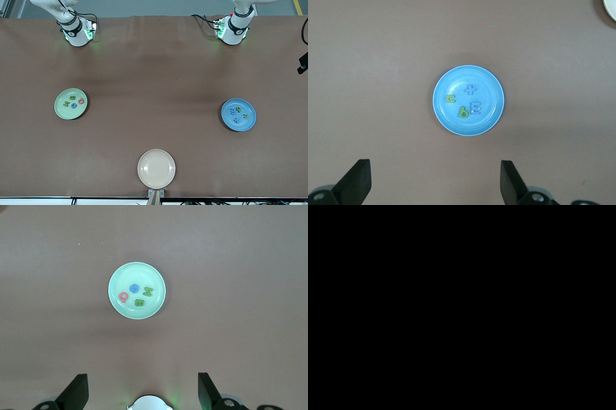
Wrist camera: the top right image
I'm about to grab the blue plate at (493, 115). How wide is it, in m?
It's about 0.199 m across.

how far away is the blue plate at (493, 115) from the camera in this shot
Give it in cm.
Depth: 62.7 cm.

